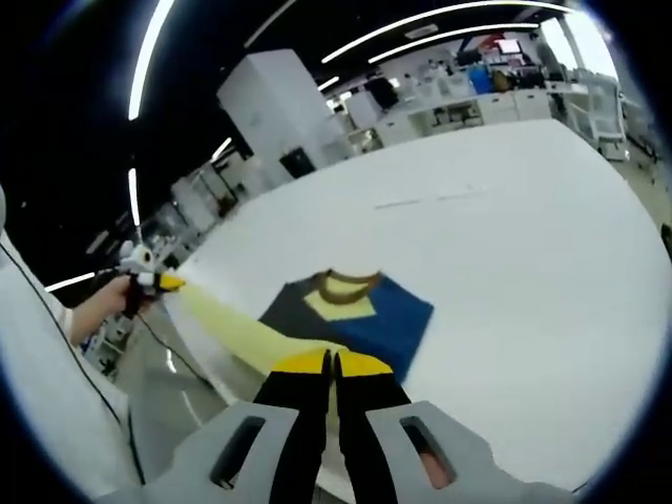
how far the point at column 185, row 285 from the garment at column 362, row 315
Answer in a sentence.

Measured in 3D, the distance from the point at column 185, row 285 to the garment at column 362, row 315 is 318 mm.

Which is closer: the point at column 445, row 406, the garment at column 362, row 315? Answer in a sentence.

Of the point at column 445, row 406 and the garment at column 362, row 315, the camera is closer to the point at column 445, row 406.

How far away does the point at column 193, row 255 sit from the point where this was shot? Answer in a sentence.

The point at column 193, row 255 lies at roughly 1566 mm from the camera.

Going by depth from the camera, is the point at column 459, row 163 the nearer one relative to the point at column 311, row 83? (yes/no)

Yes

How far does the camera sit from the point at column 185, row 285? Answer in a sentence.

In this image, the depth of the point at column 185, row 285 is roughly 343 mm.

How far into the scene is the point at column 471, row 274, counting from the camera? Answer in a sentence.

Along the camera's viewing axis, the point at column 471, row 274 is 278 mm out.

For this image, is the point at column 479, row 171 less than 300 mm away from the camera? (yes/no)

No

